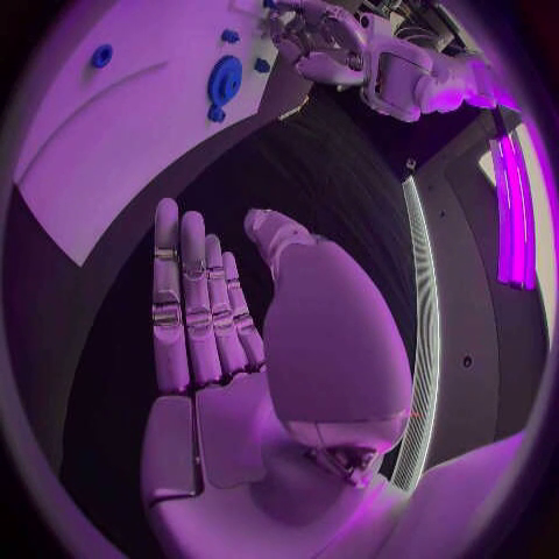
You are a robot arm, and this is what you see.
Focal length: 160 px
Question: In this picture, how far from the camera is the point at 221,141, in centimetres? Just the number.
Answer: 25.7

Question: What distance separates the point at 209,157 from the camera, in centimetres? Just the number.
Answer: 25.4

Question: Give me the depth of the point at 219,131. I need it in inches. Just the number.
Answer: 8.5

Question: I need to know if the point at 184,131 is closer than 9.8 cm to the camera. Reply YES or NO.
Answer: NO.

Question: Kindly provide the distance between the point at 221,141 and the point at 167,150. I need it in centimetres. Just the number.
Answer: 14.8

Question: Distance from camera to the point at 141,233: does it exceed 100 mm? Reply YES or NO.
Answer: YES.

